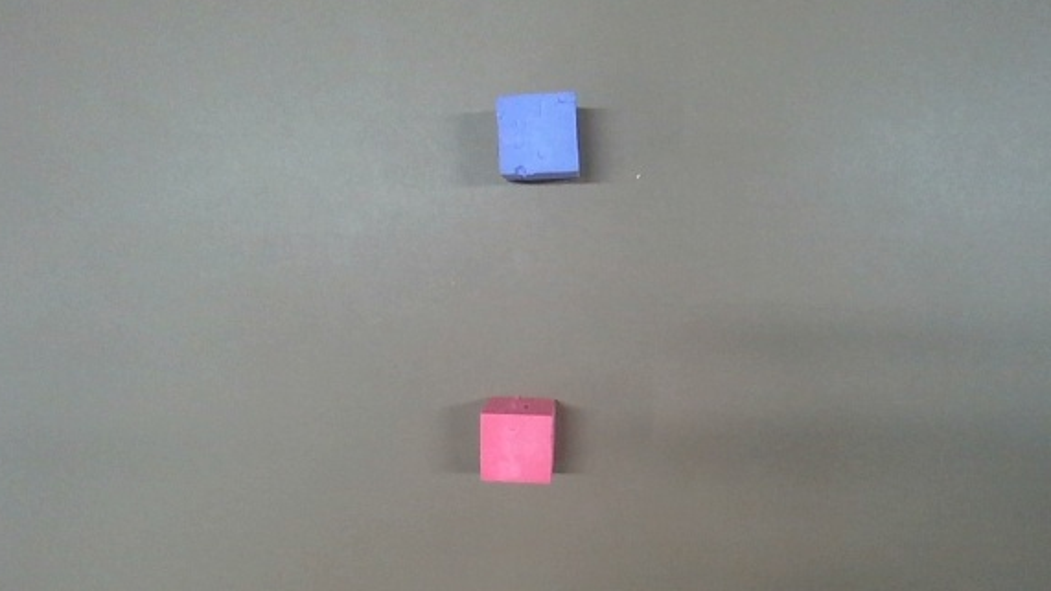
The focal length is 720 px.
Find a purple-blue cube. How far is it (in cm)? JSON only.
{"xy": [536, 122], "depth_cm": 54.9}
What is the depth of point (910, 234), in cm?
60.9
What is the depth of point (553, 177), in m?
0.578
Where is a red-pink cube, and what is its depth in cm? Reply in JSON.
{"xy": [516, 424], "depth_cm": 58.8}
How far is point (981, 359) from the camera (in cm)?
62.7
